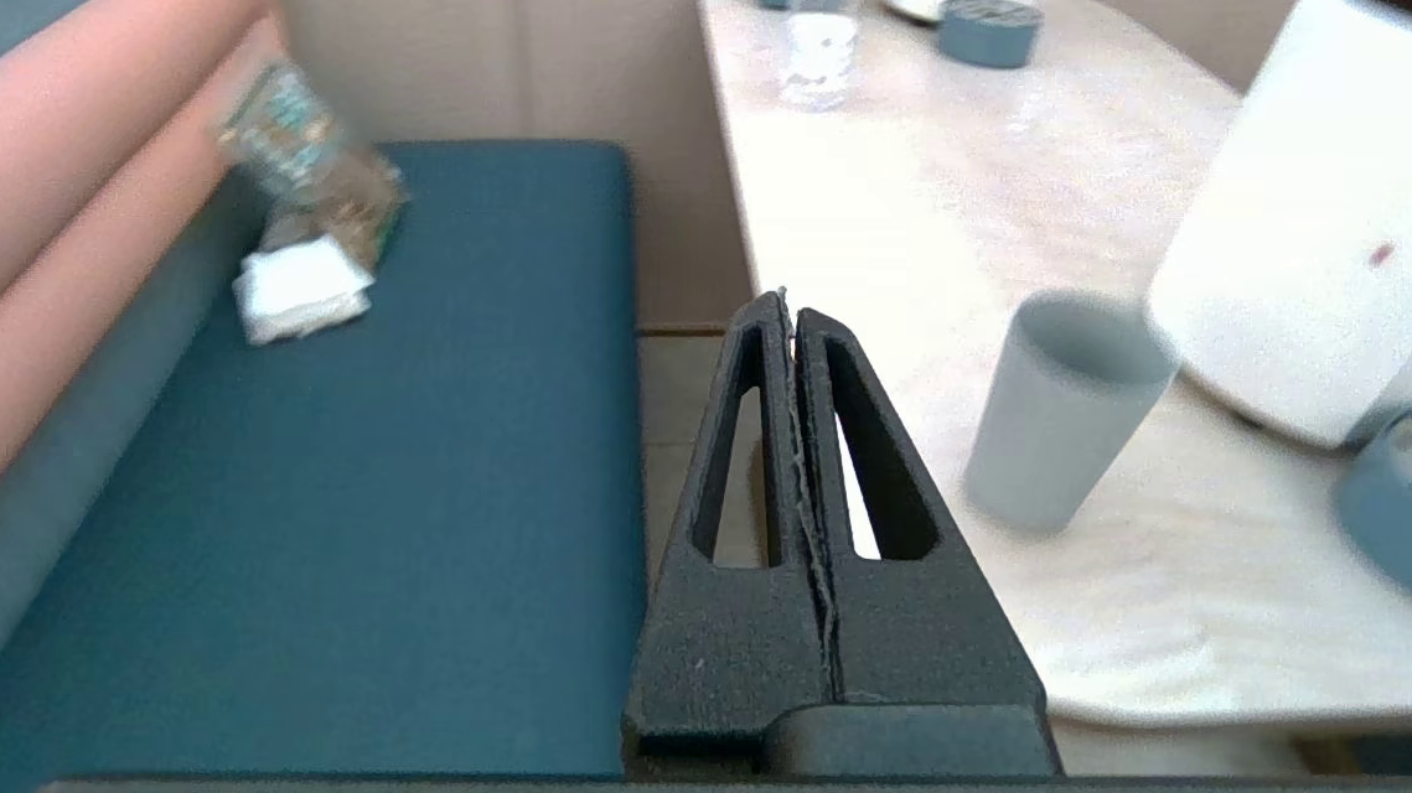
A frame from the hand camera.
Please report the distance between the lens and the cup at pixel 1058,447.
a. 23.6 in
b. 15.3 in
b

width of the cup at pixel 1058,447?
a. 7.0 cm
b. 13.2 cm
a

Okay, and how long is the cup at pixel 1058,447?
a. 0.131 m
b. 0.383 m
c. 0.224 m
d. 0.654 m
a

